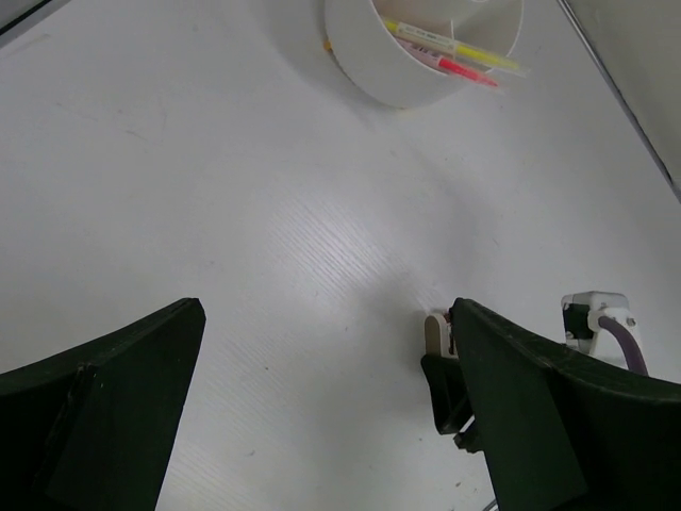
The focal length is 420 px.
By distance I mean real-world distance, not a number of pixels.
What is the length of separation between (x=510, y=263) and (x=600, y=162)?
0.196 m

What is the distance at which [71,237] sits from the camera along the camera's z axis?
295 mm

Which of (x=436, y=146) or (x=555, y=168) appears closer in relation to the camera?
(x=436, y=146)

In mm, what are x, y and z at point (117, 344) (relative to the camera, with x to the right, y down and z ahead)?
(-54, 20, 99)

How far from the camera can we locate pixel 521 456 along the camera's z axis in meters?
0.094

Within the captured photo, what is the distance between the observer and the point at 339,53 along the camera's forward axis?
0.343 m

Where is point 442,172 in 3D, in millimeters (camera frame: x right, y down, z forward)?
(99, -89, 419)

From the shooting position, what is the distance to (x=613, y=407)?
0.062 metres

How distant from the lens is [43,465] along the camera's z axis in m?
0.071

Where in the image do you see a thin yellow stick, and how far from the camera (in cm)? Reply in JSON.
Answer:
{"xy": [460, 50], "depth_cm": 30.4}

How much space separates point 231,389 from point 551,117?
1.486ft

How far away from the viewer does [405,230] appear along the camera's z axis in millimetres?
402

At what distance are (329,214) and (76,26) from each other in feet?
0.764

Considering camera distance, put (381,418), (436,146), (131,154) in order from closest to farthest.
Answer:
1. (131,154)
2. (381,418)
3. (436,146)

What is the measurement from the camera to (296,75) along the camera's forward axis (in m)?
0.360

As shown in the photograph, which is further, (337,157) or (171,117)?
(337,157)

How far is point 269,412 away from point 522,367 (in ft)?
0.968

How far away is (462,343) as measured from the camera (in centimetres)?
14.1
